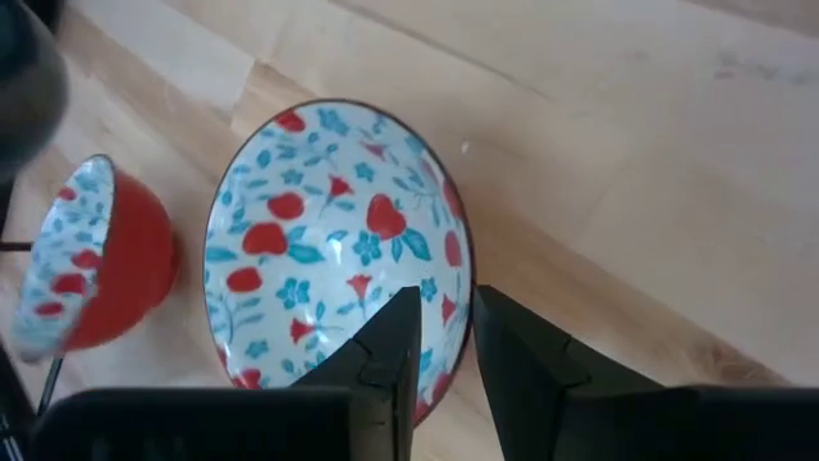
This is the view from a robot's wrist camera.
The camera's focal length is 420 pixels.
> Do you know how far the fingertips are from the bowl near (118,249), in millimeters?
190 millimeters away.
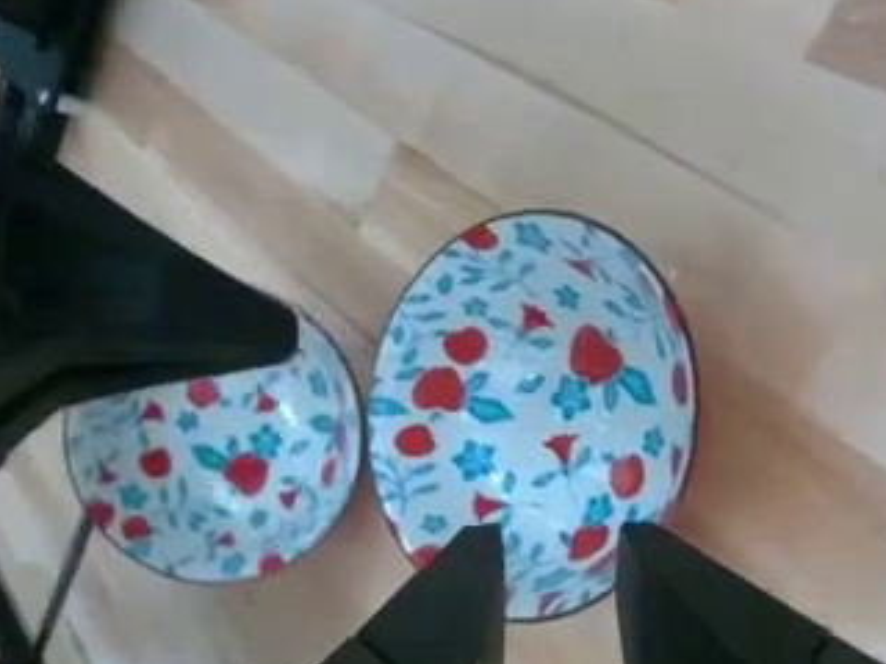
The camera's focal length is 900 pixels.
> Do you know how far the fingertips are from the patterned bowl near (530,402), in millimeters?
166 millimeters away.
